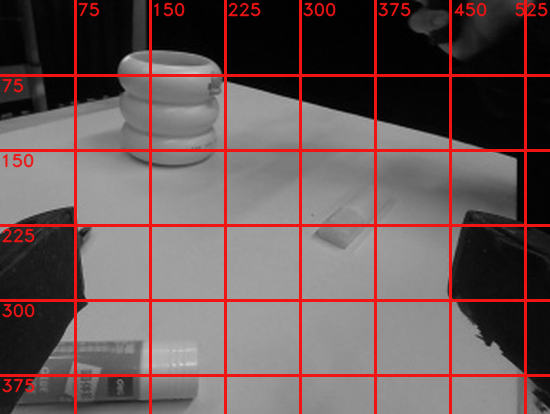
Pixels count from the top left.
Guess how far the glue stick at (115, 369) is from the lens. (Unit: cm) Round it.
~16 cm.

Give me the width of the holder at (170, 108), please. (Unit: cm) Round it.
~10 cm.

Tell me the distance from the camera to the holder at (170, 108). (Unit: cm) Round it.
~36 cm.

